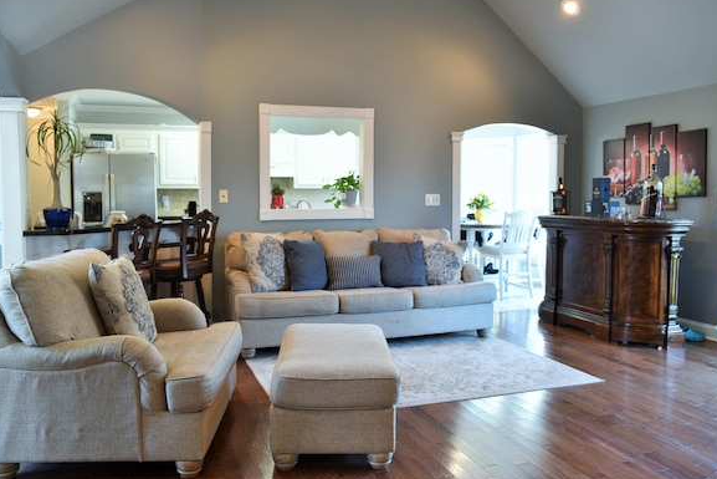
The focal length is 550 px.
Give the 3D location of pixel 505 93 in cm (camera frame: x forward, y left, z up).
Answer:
(596, -159, 158)

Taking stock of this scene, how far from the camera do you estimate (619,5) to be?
15.5 ft

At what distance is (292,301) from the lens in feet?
13.9

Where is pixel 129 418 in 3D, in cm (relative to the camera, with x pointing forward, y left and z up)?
(232, 96, -75)

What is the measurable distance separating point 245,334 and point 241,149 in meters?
1.84

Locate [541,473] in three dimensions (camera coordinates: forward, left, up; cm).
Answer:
(245, -81, -103)

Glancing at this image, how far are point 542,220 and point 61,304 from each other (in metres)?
4.40

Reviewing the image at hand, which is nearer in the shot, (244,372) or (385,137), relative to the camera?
(244,372)

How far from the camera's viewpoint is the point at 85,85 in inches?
179

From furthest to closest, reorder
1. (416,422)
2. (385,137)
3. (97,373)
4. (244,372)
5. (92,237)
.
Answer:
(385,137), (92,237), (244,372), (416,422), (97,373)

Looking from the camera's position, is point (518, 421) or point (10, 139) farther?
point (10, 139)

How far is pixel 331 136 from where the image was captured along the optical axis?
25.4ft

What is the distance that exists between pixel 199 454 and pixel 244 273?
2368mm

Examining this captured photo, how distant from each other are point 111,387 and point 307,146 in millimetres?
5720

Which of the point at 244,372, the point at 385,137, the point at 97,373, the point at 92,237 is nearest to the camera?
the point at 97,373

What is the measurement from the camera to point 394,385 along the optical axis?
7.93ft

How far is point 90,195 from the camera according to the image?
6.98 metres

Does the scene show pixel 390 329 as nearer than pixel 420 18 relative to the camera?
Yes

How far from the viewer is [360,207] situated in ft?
18.2

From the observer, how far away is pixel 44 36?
4.29 metres

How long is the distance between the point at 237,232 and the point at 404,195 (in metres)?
1.73

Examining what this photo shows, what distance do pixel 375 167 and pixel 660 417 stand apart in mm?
3331

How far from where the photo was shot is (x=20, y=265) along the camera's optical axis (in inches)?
91.0
